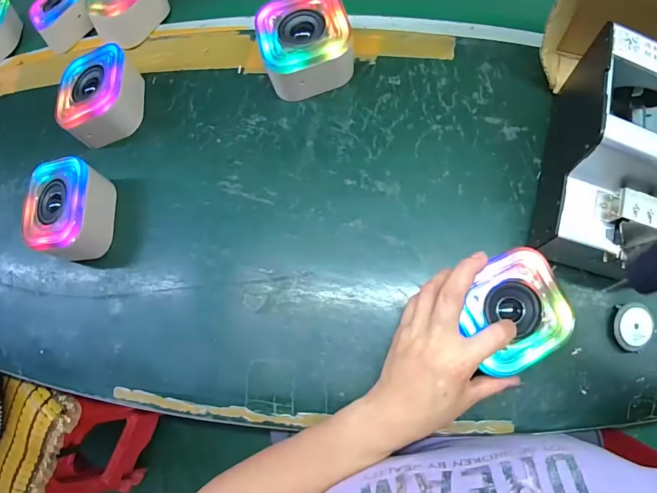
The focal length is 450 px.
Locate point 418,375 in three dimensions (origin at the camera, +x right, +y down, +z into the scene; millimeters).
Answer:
(62, 94, 308)

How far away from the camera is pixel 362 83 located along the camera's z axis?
0.448 m

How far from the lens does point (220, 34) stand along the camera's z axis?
487 mm

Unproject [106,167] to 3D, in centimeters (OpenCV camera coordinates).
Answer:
(-26.6, -8.9, 46.7)

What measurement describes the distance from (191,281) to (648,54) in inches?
18.01

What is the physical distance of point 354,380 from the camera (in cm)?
38.7

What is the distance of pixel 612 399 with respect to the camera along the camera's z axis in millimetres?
347

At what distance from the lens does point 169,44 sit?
0.493 metres

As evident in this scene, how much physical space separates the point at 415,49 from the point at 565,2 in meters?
0.174

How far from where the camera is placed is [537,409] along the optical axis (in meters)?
0.359

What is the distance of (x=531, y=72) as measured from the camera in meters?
0.425

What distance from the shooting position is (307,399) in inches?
15.22

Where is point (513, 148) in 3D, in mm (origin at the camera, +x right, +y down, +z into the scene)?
(183, -102, 414)

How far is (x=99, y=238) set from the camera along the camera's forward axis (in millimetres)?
444

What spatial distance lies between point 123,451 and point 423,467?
947mm

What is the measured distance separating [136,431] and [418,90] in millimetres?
989

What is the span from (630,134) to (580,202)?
75 mm
